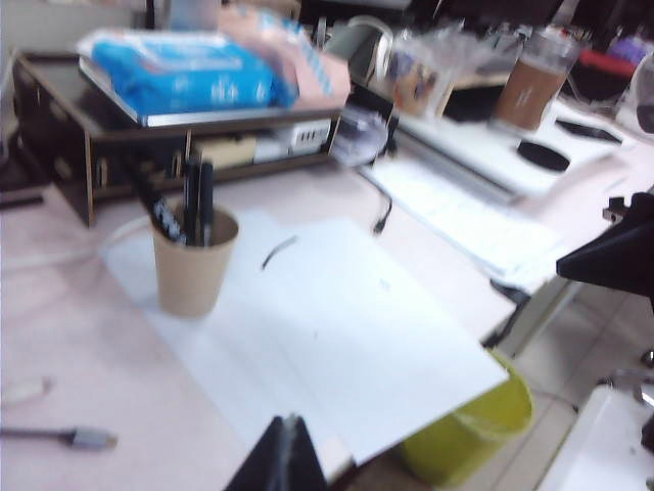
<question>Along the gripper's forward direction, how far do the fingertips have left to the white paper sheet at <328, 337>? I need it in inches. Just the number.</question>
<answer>11.8</answer>
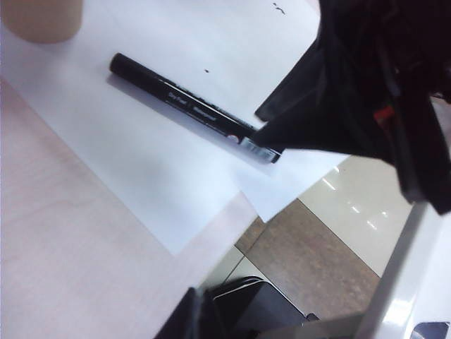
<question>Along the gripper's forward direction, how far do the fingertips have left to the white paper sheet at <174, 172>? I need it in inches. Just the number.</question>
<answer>5.0</answer>
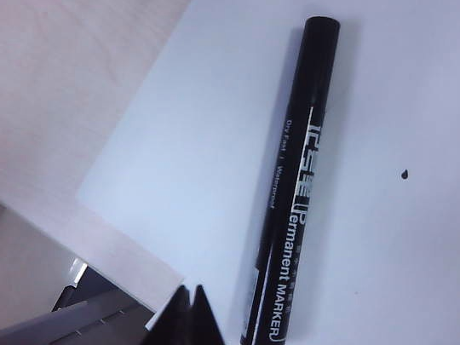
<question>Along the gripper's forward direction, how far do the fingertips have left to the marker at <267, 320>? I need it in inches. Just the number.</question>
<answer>1.2</answer>
